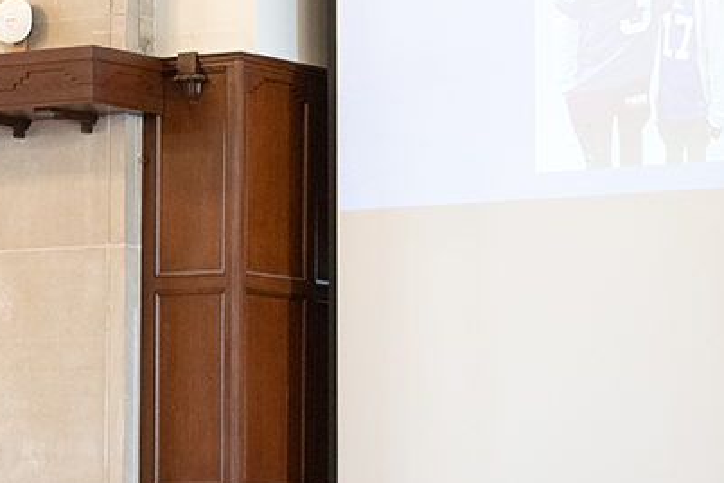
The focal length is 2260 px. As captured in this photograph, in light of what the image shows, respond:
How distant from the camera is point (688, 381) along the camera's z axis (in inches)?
371

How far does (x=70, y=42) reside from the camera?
10142 mm

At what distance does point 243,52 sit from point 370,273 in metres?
1.13

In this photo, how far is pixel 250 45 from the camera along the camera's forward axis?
10097 millimetres

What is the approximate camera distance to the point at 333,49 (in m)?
10.6

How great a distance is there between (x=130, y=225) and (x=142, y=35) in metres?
0.87

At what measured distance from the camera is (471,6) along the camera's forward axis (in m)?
9.95

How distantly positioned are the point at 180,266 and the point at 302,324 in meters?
0.66

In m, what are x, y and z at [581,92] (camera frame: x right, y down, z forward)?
(0.92, -0.63, 9.68)

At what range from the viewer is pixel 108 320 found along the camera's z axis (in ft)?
33.0

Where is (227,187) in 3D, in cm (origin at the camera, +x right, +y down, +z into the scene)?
(-60, -24, 1005)

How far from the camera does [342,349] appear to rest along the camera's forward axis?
33.4 ft

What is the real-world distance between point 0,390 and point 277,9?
2143 mm

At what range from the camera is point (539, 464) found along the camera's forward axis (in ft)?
31.8

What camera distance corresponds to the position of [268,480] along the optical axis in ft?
33.1

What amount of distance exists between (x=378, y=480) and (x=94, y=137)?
2.01m

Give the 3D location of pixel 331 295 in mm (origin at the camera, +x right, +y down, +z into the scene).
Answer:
(-138, 244, 10237)

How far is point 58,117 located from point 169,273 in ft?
2.84
